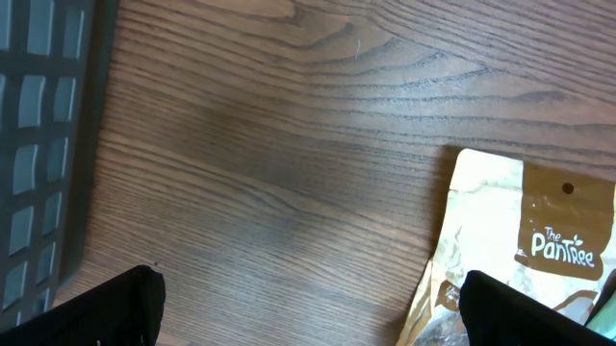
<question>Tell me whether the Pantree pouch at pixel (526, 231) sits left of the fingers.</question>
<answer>No.</answer>
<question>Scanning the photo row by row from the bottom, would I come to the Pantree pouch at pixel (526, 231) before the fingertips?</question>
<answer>No.</answer>
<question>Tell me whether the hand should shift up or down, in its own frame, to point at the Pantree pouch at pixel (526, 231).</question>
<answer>Move the gripper down.</answer>
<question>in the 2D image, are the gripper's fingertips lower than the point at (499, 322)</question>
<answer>No.</answer>
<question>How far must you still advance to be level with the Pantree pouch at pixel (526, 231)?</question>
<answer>Roughly 8.7 cm ahead of the tips.</answer>
